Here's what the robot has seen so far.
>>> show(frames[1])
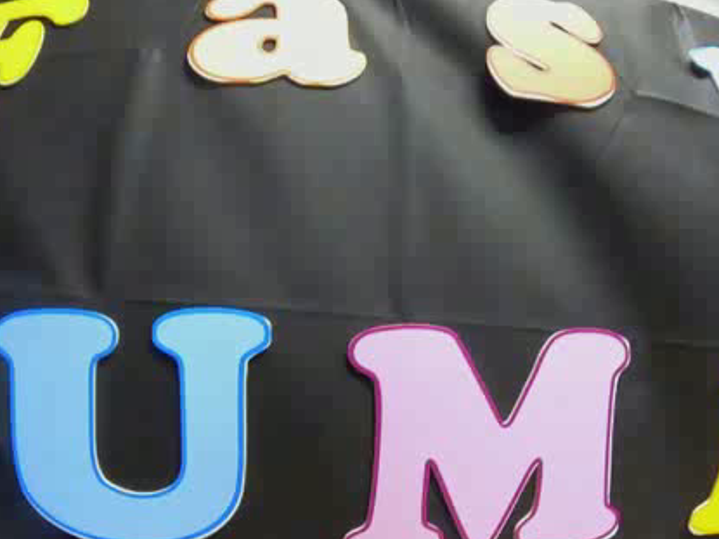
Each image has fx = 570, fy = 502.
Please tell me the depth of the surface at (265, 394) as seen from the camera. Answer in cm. 58.0 cm
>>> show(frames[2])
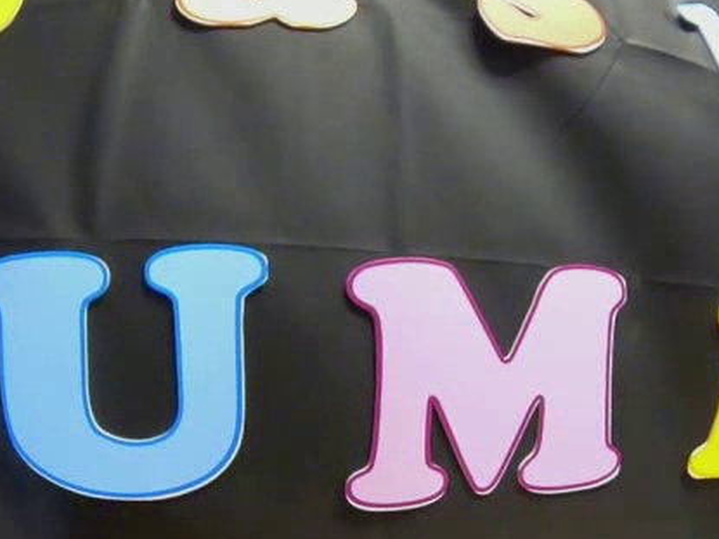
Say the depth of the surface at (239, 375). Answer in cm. 56.8 cm
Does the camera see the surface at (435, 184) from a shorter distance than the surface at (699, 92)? yep
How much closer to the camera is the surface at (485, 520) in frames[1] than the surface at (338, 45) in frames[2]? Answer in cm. 9.4 cm
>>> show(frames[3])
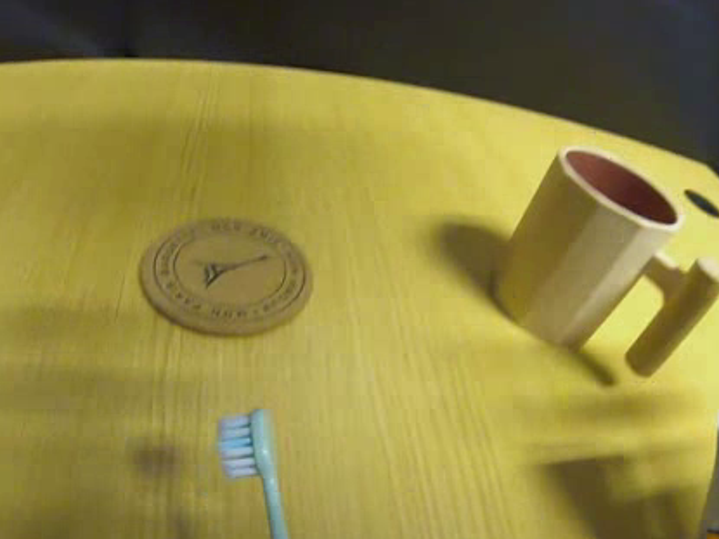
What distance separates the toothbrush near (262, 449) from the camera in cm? 15.1 cm
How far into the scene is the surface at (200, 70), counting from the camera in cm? 50.3 cm
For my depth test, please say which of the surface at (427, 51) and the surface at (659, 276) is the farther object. the surface at (427, 51)
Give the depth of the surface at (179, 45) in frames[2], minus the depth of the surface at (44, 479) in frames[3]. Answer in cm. 46.3 cm
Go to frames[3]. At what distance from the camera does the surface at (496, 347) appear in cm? 28.7 cm
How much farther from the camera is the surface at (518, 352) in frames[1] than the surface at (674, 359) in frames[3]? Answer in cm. 29.2 cm
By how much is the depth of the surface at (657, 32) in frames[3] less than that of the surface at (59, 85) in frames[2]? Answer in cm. 9.3 cm
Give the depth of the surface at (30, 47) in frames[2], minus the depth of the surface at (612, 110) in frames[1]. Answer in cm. -12.3 cm
